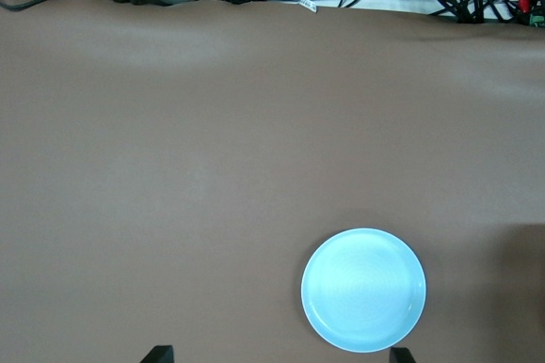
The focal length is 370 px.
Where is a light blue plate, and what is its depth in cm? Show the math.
Pixel: (362, 282)
Edge pixels: (301, 290), (425, 290)
Size in the image = 425 - 301 = 124 px
Physical size: about 18.7 cm
Depth = focal length * physical size / size in the image = 370 * 18.7 / 124 = 55.8 cm
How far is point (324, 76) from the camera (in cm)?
55.8
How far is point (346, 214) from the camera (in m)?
0.561
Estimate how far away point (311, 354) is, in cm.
56.3
